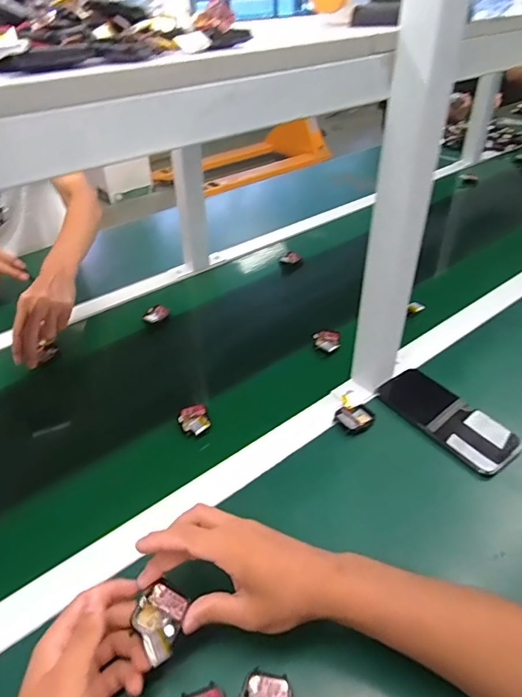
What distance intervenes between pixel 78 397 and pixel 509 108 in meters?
1.742

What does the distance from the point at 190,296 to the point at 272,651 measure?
68.6cm

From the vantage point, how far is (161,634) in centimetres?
36.0

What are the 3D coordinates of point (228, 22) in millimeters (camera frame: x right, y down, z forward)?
(-26, -244, 317)

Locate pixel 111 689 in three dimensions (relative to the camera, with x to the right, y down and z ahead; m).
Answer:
(-0.117, 0.256, 0.363)

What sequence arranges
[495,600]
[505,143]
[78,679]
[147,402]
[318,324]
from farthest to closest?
[505,143] → [147,402] → [318,324] → [495,600] → [78,679]

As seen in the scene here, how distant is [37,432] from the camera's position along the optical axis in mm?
999

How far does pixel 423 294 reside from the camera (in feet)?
4.570

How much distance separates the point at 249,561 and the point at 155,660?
3.65 inches

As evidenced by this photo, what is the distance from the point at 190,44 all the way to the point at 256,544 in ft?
1.233

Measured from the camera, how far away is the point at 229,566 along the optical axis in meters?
0.360

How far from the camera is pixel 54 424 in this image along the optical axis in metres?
1.014

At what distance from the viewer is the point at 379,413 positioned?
0.587 metres

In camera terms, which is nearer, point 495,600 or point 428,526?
point 495,600

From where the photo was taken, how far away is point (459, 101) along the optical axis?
143.0cm

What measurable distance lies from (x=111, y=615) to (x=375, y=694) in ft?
0.689

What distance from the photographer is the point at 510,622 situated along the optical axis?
35.4 centimetres

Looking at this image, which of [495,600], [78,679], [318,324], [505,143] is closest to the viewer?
[78,679]

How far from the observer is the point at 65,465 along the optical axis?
1.029 metres

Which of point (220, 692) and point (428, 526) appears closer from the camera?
point (220, 692)

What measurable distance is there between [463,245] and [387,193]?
1137 mm

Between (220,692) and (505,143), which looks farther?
(505,143)

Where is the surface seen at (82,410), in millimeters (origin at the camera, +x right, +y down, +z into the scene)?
(-417, 135, 1027)
